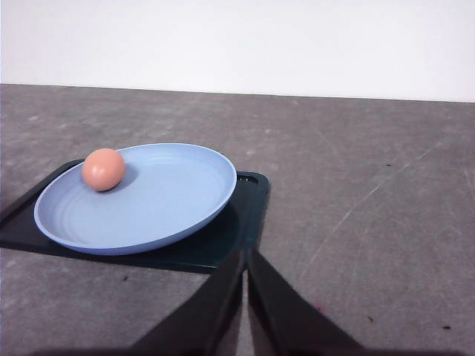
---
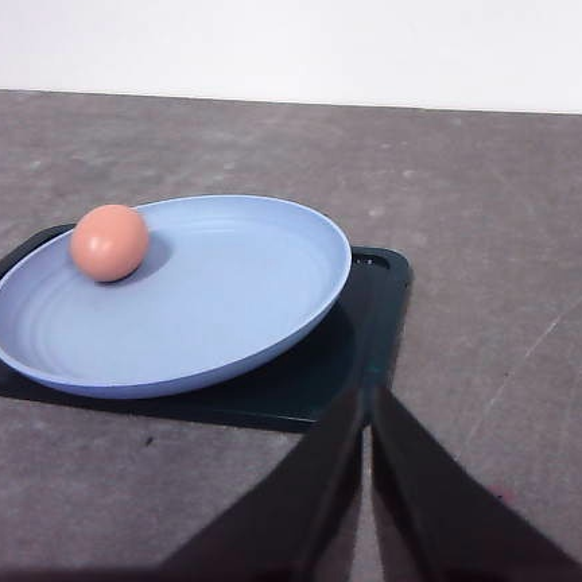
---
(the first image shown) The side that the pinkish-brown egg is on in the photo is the left.
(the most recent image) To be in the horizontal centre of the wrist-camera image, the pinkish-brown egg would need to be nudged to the right.
